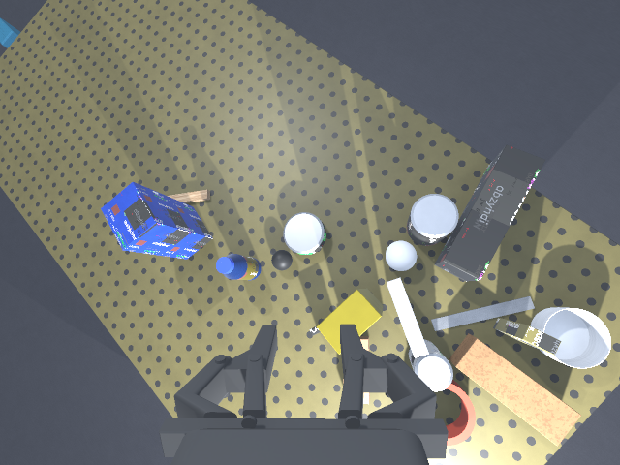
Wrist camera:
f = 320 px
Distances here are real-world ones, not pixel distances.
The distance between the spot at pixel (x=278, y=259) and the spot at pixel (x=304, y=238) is 66 mm.
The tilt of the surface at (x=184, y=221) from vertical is 0°.
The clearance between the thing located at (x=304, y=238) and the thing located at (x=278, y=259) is 8 mm.
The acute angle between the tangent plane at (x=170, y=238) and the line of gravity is 0°.
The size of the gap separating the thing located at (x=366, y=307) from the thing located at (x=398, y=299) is 20 mm.
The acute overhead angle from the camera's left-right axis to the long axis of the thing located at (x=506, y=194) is 60°.
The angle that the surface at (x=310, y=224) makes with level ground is 0°.
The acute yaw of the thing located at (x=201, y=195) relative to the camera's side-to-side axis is 4°.
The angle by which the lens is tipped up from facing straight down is 16°.
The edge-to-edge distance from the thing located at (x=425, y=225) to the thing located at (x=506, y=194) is 8 mm.
